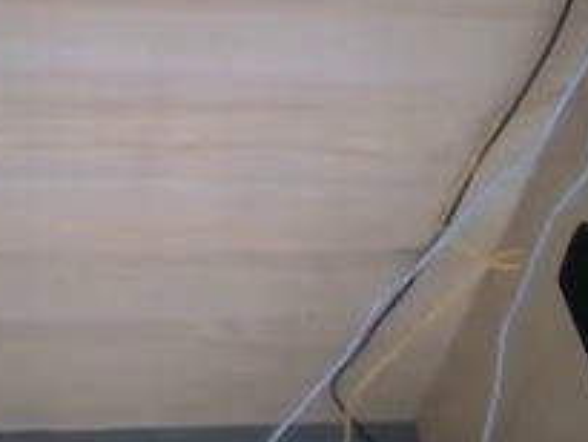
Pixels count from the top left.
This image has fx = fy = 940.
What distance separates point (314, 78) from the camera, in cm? Around 94.5 cm.
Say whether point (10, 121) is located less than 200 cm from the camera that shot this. yes
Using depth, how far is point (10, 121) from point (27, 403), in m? roughly 0.435 m
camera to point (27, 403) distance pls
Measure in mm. Depth: 1174 mm.
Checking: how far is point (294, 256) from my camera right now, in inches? It's about 43.2 in away.
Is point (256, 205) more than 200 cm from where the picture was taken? no
